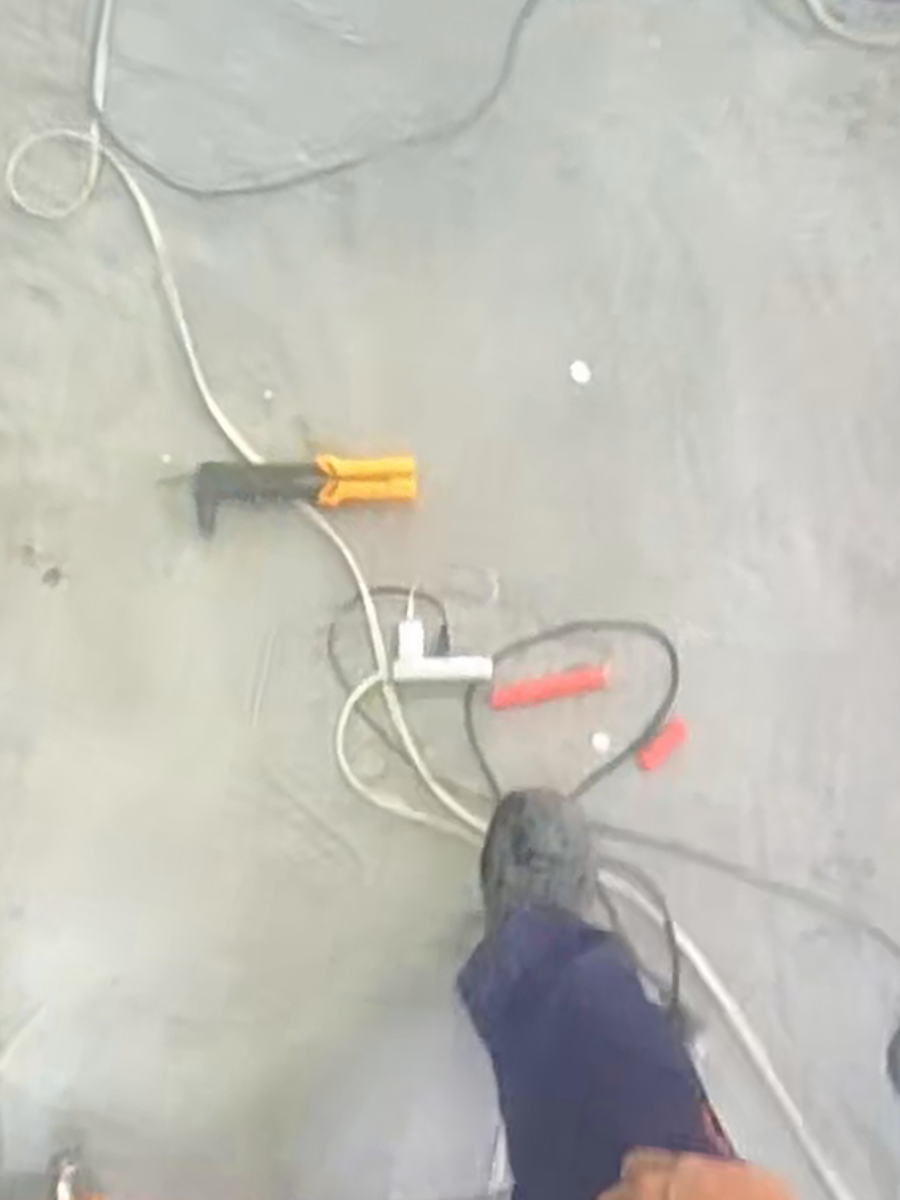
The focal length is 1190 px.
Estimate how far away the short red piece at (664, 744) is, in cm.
136.7
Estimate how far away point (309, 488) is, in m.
1.372
